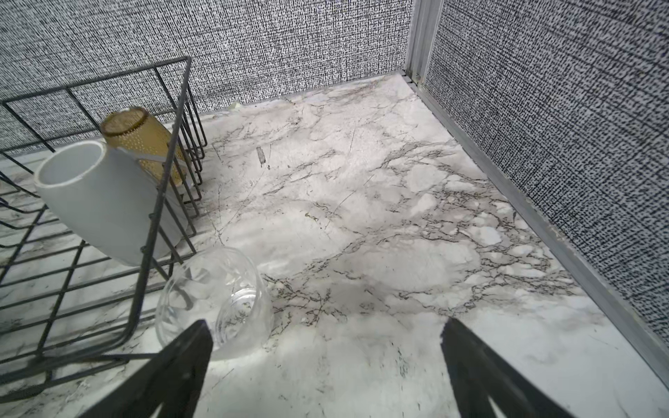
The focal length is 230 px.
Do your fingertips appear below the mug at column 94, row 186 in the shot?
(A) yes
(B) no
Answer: A
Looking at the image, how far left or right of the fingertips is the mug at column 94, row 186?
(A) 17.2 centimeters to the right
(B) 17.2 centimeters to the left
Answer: B
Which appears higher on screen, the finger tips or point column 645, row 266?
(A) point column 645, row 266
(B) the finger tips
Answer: A
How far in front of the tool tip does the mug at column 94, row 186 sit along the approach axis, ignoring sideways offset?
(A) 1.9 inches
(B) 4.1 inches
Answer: B
